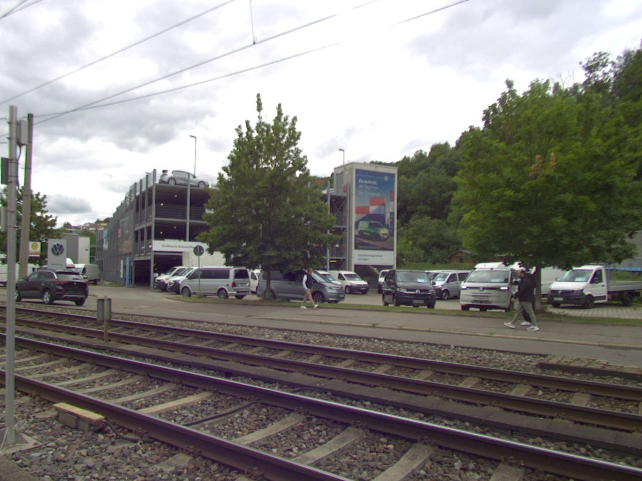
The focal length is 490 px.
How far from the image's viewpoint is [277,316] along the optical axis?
18337 millimetres

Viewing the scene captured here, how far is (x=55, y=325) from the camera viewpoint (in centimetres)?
1088

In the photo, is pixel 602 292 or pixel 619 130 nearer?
pixel 619 130

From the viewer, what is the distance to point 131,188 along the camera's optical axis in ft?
150

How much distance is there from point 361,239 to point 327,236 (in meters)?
21.7

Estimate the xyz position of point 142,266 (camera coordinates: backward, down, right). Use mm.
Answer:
(-49638, 2650, -18650)

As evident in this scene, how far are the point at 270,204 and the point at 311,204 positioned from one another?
9.89 feet

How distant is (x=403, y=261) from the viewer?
55.9 m

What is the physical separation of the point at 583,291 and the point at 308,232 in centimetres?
1548

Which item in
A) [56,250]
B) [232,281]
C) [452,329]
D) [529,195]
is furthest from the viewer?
[56,250]

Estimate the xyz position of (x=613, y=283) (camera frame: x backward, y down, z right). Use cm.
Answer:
(-2942, 234, 1593)

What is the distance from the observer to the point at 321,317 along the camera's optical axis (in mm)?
18409

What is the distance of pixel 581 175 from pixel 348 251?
27881 mm

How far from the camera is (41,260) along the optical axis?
3692 centimetres

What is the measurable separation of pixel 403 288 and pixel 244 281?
10.4 meters

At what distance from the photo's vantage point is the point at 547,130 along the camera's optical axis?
17606 mm

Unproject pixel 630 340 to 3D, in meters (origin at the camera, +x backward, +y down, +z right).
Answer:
(-13.36, 2.45, 7.66)

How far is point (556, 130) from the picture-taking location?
17.6m

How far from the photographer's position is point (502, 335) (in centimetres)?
1457

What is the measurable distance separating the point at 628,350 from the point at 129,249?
42.3m

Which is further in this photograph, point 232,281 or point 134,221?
point 134,221

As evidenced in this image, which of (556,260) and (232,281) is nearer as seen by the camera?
(556,260)

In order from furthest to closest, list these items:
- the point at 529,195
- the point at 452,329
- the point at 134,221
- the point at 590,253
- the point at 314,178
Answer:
1. the point at 134,221
2. the point at 314,178
3. the point at 529,195
4. the point at 590,253
5. the point at 452,329
